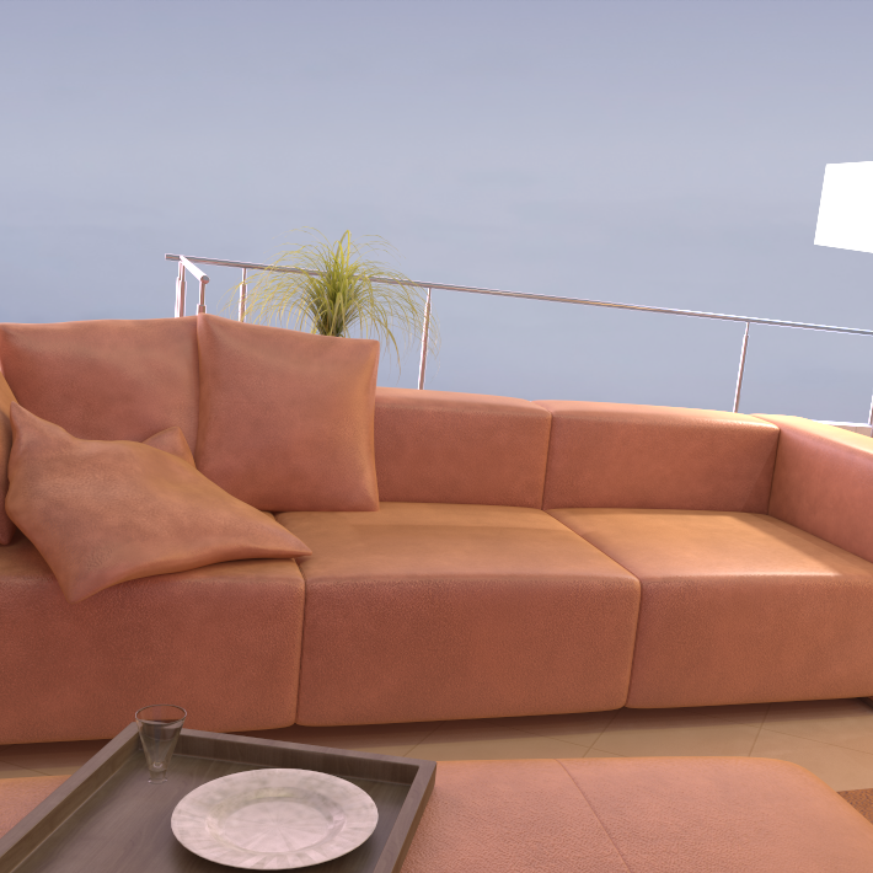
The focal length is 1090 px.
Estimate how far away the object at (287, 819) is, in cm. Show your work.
Edge pixels: (170, 819), (378, 819)
Actual size ≈ 25.1 cm
Apparent size = 378 − 170 = 208 px
Distance = focal length × actual size / apparent size = 1090 × 25.1 / 208 = 131.5 cm
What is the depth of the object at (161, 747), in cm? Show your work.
Edge pixels: (176, 705), (152, 782)
Actual size ≈ 10.3 cm
Apparent size = √((176 − 152)² + (782 − 705)²) = 81 px
Distance = focal length × actual size / apparent size = 1090 × 10.3 / 81 = 138.6 cm
